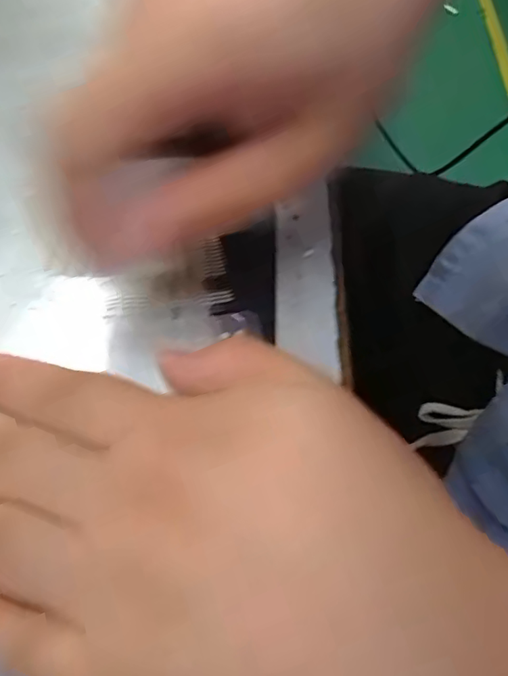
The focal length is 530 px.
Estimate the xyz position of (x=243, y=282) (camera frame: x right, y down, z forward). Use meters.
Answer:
(-0.005, -0.023, 0.196)

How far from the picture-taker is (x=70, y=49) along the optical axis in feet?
0.765

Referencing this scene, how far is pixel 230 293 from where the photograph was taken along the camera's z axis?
0.193m

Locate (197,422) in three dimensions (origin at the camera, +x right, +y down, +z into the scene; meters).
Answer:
(-0.016, 0.021, 0.144)

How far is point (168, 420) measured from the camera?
0.145m

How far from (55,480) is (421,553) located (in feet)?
0.296

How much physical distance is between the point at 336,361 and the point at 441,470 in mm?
231

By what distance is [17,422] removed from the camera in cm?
14.9

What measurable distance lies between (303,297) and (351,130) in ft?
0.230

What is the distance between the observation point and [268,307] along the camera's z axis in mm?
194

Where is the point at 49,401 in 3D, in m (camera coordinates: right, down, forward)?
(-0.060, 0.016, 0.152)

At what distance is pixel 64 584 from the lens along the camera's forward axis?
13.4 cm

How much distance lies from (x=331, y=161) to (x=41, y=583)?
0.433 ft

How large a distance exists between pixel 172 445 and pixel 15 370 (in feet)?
0.190

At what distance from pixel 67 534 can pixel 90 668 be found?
2.9 cm

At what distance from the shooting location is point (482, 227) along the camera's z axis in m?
0.442

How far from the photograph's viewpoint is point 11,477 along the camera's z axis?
0.143 metres

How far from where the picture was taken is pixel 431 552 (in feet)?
0.379
